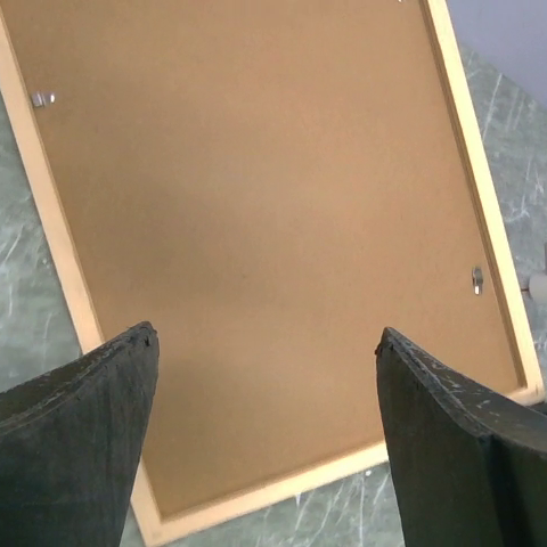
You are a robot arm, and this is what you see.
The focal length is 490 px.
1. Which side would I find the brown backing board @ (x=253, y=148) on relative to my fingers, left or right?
left
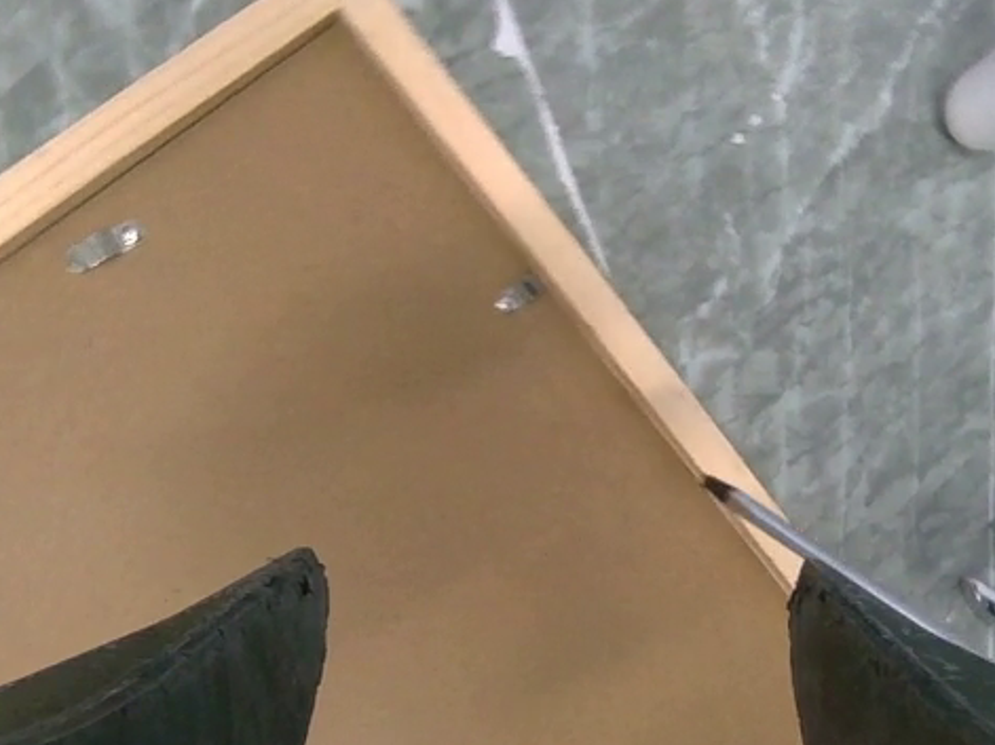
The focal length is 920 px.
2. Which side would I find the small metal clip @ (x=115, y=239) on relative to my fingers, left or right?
left
